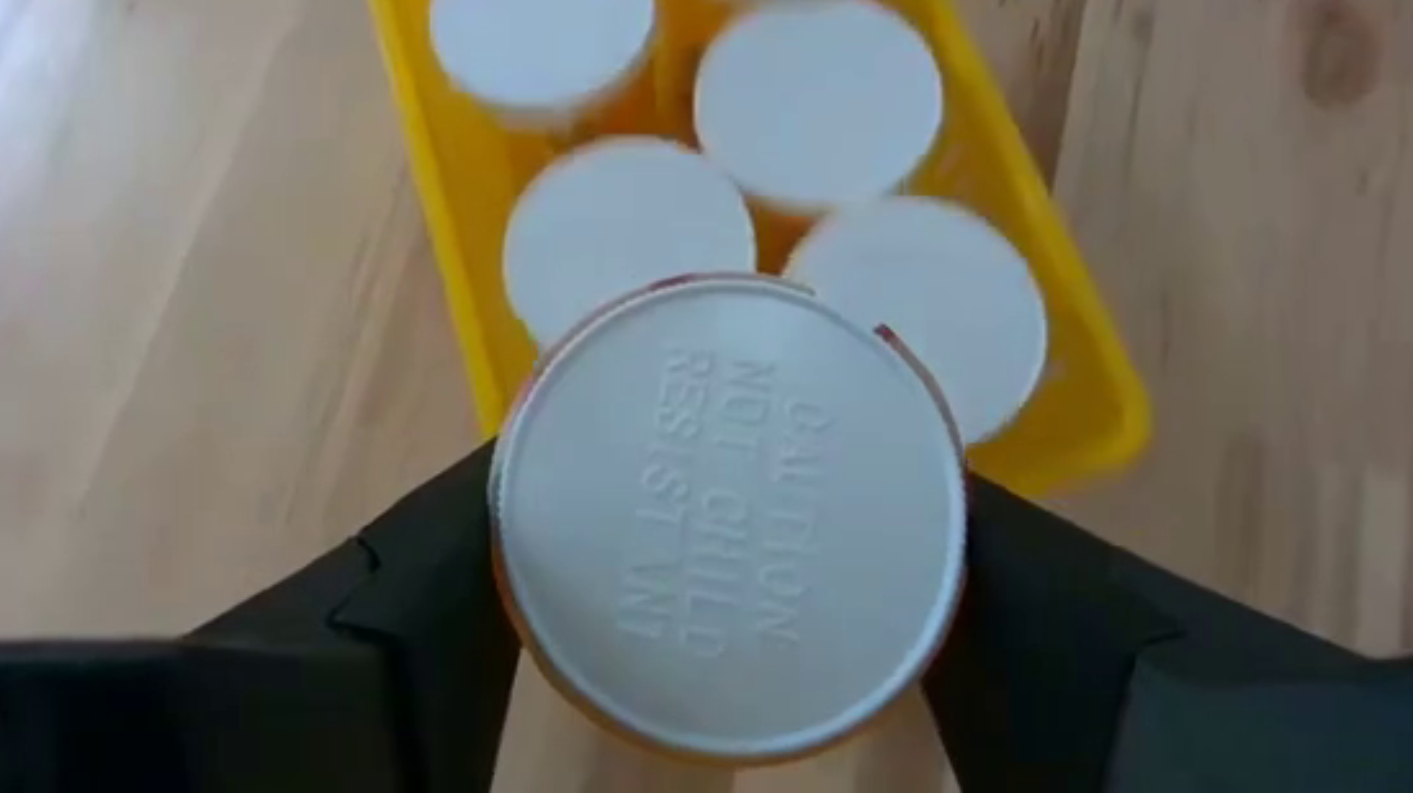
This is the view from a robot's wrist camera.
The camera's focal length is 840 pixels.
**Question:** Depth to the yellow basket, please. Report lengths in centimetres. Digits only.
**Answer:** 14.1

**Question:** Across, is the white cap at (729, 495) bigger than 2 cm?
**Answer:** yep

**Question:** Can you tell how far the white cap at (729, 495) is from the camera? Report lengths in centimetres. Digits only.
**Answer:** 7.7

